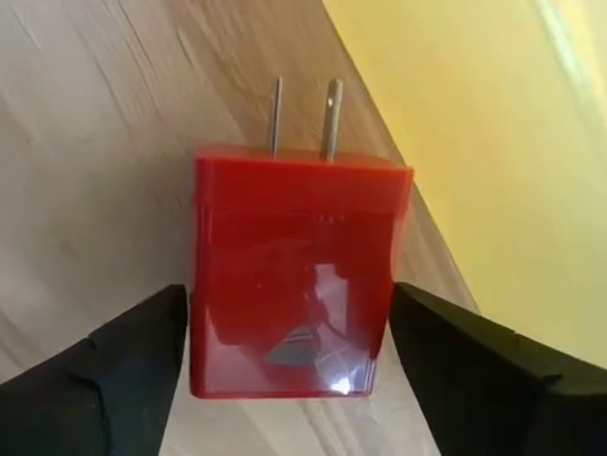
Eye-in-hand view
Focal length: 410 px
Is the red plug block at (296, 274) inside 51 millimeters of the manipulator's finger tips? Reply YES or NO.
YES

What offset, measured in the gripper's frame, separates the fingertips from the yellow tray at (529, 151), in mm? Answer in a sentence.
The yellow tray at (529, 151) is 67 millimeters to the right, 35 millimeters up and 20 millimeters forward.

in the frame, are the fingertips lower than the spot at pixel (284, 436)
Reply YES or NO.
NO.

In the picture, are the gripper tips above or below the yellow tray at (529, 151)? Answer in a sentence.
The gripper tips appear below the yellow tray at (529, 151) in the picture.

